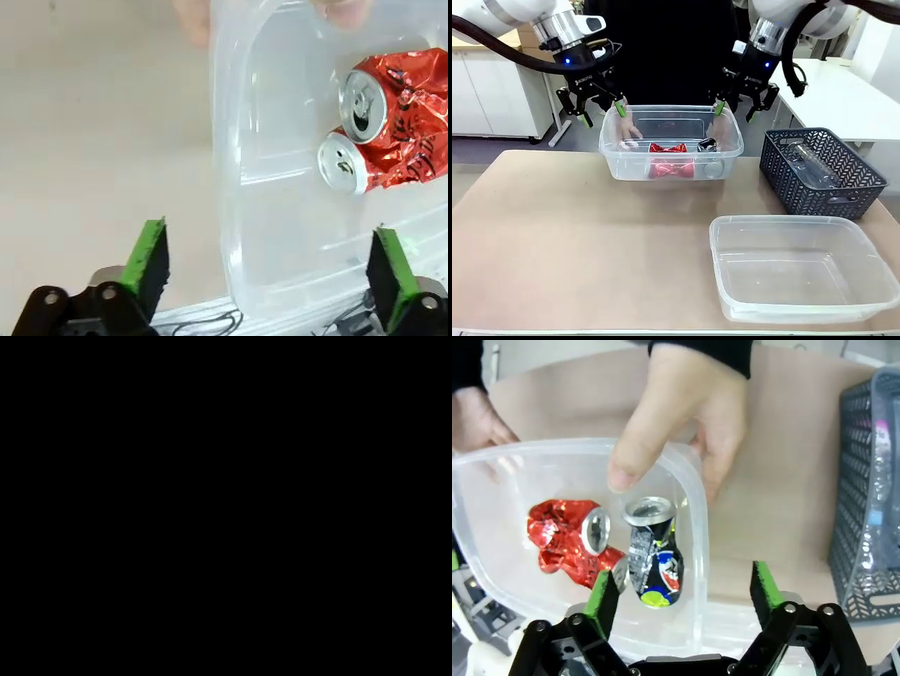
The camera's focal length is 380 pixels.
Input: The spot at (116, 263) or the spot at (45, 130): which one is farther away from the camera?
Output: The spot at (116, 263), I'd say.
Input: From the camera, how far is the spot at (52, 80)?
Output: Roughly 313 mm from the viewpoint.
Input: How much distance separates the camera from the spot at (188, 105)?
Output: Its depth is about 367 mm.
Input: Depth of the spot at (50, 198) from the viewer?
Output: The spot at (50, 198) sits about 377 mm away.
